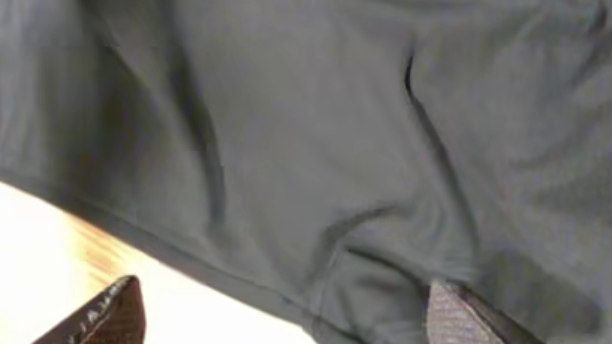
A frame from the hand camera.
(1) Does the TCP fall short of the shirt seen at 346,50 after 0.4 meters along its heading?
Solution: nope
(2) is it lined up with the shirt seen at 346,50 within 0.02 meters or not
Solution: nope
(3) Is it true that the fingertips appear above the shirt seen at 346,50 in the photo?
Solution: nope
